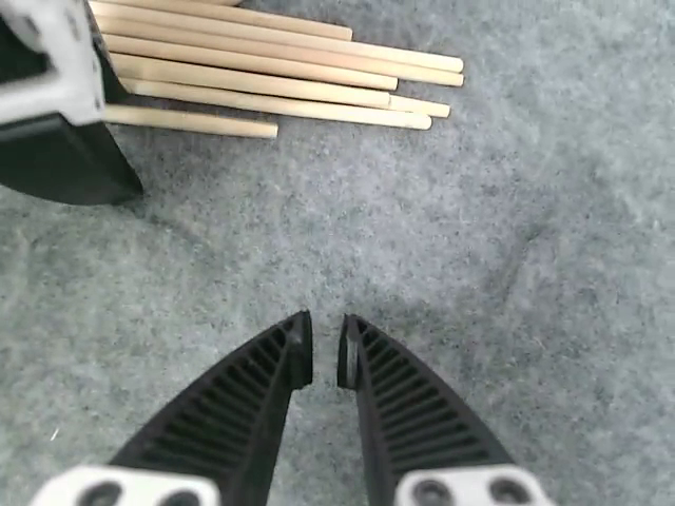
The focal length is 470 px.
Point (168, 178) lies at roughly 6.2in from the camera.
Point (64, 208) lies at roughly 6.0in from the camera.
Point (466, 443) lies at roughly 3.5in from the camera.
